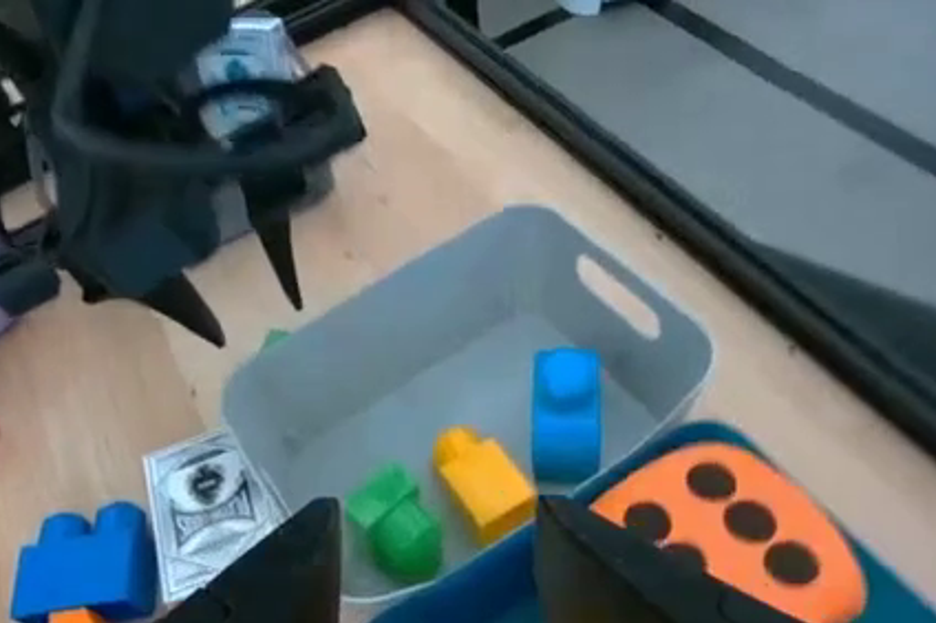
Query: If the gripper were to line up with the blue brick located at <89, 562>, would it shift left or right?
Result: I'd say left.
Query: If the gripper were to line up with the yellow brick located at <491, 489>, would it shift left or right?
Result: I'd say right.
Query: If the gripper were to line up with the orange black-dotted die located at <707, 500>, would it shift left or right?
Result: I'd say right.
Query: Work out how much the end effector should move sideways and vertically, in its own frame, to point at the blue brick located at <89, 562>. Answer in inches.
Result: You'd move 5.9 inches left and 5.7 inches down.
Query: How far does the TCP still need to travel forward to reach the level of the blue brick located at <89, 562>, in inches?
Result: Around 8.3 inches forward.
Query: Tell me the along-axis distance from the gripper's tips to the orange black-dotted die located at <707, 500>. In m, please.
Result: 0.136 meters more.
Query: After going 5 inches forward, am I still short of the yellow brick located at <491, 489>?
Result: Yes
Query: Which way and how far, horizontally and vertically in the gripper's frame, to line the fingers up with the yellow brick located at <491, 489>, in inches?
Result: It's 1.9 inches right and 3.9 inches down.
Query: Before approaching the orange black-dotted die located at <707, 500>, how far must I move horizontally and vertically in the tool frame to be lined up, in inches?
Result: You'd move 4.5 inches right and 2.7 inches down.
